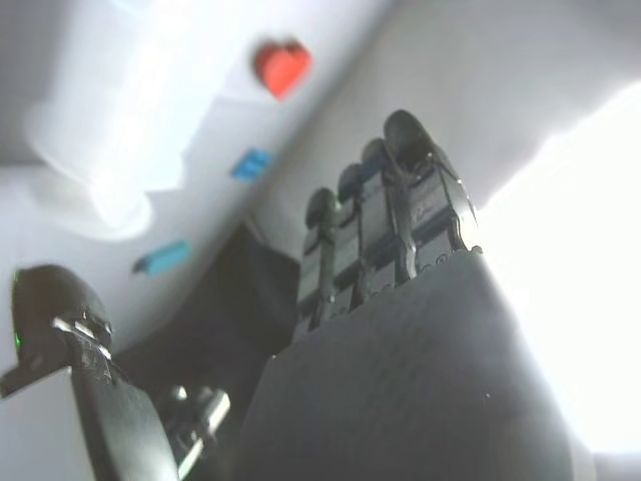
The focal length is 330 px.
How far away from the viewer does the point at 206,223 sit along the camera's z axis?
489 millimetres

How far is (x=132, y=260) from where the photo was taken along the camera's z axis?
1.372ft

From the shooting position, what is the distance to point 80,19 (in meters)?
0.17

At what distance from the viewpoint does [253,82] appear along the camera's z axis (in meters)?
0.33

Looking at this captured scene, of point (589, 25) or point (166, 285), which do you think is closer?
point (589, 25)

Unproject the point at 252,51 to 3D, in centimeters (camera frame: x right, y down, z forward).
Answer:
(-8.0, -18.2, 29.2)

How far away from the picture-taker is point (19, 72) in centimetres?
17.5

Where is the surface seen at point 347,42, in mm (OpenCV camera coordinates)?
(5, -260, 401)

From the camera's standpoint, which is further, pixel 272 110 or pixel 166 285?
pixel 166 285

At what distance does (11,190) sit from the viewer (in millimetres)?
226

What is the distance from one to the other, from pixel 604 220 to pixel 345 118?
1.356ft

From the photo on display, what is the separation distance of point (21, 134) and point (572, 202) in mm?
604

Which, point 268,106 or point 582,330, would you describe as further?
point 582,330

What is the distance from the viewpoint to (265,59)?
30.5cm

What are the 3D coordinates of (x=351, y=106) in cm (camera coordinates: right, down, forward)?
(1.2, -22.7, 50.1)

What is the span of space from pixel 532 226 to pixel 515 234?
0.03 metres

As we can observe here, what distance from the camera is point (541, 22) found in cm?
40.7

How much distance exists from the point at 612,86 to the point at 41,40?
57.5cm

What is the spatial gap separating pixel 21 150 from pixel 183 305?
1.806 feet

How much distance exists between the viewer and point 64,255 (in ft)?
1.05

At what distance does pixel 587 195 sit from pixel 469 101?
21.8 centimetres
